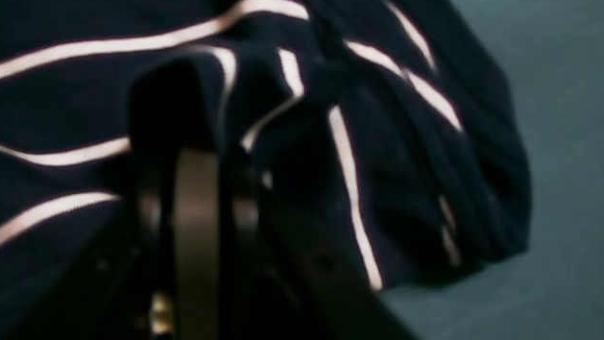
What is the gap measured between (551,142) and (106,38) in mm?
136

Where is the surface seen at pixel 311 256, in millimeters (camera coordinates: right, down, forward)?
(1, 13, 81)

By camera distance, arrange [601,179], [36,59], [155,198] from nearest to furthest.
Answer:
1. [155,198]
2. [36,59]
3. [601,179]

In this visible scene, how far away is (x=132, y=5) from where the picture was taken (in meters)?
0.136

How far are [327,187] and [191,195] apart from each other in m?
0.058

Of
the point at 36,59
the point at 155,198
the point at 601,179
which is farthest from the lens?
the point at 601,179

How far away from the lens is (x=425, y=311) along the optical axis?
17.2 cm

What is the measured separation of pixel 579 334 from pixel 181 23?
0.500ft

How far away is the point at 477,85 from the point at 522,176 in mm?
29

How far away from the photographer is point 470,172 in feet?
0.496

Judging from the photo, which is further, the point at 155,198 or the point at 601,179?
the point at 601,179

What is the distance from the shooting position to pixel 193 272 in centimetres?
8.8

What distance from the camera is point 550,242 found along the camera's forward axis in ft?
0.579

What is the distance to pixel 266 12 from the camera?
13.1 cm

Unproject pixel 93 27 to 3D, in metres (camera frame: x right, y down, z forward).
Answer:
(-0.054, -0.037, 0.133)

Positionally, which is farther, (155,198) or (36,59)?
(36,59)

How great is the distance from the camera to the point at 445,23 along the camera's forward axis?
166 millimetres

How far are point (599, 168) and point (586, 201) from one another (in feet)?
0.035

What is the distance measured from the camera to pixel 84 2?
0.439 feet

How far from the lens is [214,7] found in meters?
0.138

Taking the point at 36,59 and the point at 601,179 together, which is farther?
the point at 601,179

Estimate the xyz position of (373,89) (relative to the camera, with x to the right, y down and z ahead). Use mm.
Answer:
(17, -21, 144)
